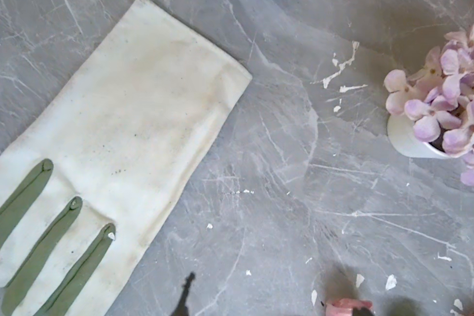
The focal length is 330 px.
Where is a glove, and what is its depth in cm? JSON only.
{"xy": [64, 212], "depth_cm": 25.9}
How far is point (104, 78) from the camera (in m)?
0.288
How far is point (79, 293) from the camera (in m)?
0.249
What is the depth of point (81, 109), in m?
0.278
